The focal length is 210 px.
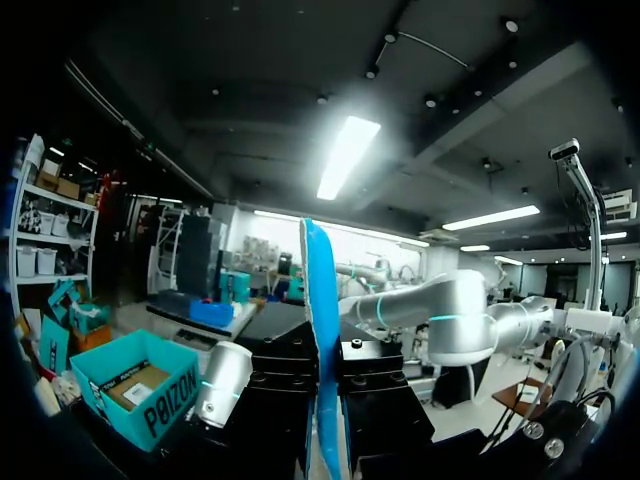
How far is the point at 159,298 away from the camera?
4.210 feet

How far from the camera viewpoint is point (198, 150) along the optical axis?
3075 mm

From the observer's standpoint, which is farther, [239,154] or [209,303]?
[239,154]

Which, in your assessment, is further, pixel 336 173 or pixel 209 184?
pixel 209 184

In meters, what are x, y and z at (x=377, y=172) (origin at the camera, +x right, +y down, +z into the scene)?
(0.820, -1.184, 3.190)

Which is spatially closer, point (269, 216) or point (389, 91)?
point (389, 91)

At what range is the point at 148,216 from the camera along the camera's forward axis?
310.1cm

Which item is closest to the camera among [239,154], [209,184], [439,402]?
[439,402]

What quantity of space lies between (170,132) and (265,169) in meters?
1.987

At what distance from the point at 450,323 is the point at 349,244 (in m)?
4.793

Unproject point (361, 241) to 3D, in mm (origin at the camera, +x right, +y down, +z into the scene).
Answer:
(856, -113, 5124)

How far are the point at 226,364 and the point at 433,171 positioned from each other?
311.1 centimetres

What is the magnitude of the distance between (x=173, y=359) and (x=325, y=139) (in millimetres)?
2901

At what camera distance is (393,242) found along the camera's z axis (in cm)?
521.5

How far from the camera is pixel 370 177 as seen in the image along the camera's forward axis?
3.404 m

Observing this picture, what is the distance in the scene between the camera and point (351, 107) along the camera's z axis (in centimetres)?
200.8

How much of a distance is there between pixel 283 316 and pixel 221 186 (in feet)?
11.732

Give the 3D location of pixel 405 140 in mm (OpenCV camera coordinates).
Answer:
(1006, -1345, 2318)

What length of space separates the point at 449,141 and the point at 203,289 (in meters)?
2.682

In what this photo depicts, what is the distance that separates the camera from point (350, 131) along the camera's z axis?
1.802 meters

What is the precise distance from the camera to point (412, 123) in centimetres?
200.1

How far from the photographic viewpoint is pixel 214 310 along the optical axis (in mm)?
1338

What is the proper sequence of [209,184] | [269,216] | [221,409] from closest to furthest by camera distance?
[221,409] < [209,184] < [269,216]
